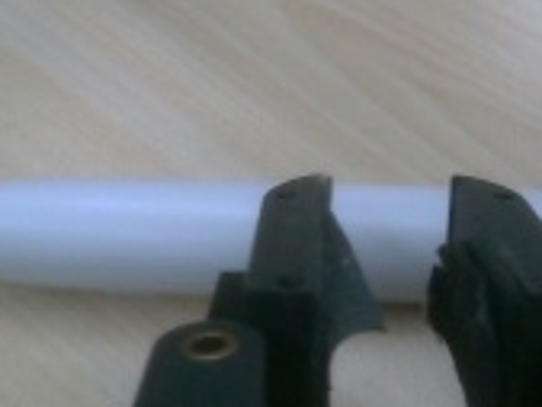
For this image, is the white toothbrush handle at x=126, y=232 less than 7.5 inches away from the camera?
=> Yes
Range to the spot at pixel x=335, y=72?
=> 7.7 inches
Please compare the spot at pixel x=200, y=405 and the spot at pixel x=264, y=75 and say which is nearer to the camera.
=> The spot at pixel x=200, y=405
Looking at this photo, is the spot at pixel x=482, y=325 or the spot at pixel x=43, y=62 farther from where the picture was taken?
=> The spot at pixel x=43, y=62
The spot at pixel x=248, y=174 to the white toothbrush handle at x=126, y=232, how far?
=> 1.6 inches
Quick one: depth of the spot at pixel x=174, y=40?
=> 7.9 inches
